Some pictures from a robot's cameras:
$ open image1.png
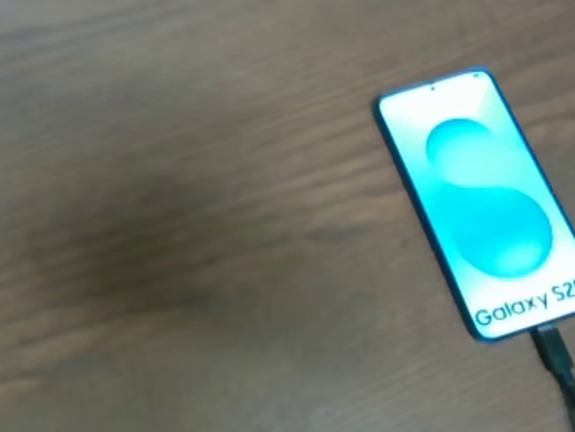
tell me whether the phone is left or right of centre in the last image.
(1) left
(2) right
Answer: (2)
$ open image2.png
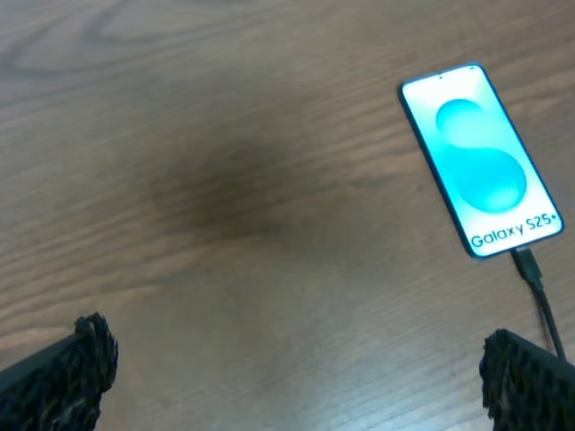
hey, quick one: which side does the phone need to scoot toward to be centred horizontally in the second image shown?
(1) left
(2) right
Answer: (1)
